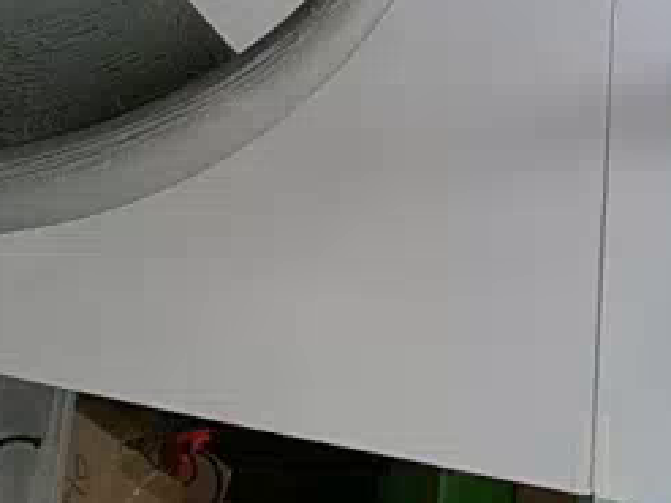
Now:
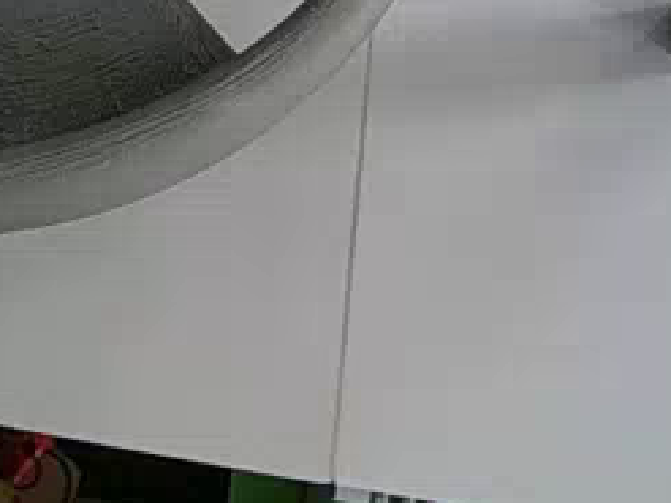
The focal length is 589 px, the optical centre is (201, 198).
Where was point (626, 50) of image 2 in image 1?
out of view
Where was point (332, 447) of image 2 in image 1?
[591, 457]
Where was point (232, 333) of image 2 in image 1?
[483, 350]
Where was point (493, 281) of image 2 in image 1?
out of view
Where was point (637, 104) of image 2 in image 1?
out of view
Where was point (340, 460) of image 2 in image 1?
[598, 470]
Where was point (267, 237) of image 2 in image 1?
[514, 263]
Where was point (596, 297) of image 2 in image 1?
out of view
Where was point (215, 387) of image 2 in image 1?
[470, 400]
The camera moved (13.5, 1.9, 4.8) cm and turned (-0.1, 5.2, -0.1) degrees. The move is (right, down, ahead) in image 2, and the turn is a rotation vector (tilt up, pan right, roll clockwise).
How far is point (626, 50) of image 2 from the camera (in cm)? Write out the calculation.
In image 1: out of view, so can't triangulate
Estimated depth ≈ 35.7 cm
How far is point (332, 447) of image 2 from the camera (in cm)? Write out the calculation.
In image 1: (591, 457)
Lens distortion: too large to triangulate
Estimated depth ≈ 34.3 cm
